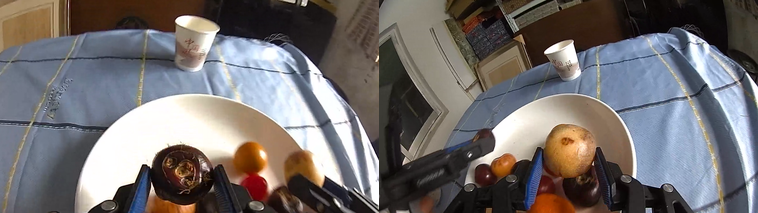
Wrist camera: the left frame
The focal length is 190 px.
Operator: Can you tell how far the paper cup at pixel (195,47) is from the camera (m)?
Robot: 0.288 meters
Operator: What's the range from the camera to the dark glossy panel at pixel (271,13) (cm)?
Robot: 93.4 centimeters
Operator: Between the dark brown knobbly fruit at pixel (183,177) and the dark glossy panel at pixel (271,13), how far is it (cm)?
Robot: 122.4 centimeters
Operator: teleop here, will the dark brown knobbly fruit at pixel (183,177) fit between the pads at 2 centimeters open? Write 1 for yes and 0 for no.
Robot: 0
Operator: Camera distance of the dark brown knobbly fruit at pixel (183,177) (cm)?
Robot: 10.9 centimeters
